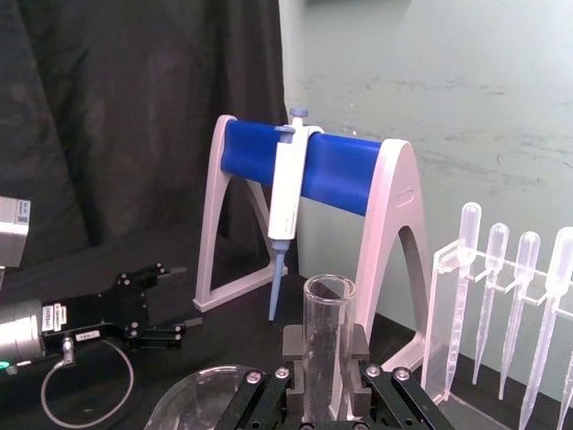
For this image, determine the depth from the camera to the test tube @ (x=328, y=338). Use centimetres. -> 14.2 cm
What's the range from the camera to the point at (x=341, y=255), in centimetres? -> 102.3 cm
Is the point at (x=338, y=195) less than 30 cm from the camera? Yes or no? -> No
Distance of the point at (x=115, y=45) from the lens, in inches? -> 29.3 in
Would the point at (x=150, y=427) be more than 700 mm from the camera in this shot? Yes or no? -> No
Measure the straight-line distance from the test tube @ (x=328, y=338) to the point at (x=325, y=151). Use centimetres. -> 29.5 cm
